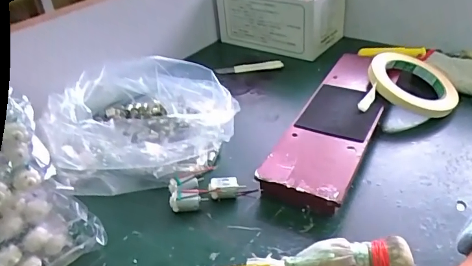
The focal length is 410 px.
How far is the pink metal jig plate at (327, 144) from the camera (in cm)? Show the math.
Edge pixels: (372, 58), (268, 195)
Physical size ≈ 19.7 cm
Size in the image = √((372 − 268)² + (195 − 58)²) = 172 px
Depth = focal length × physical size ÷ size in the image = 410 × 19.7 ÷ 172 = 47.0 cm
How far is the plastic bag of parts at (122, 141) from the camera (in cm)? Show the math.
Edge pixels: (48, 150), (239, 103)
Physical size ≈ 22.1 cm
Size in the image = √((239 − 48)² + (150 − 103)²) = 197 px
Depth = focal length × physical size ÷ size in the image = 410 × 22.1 ÷ 197 = 46.0 cm
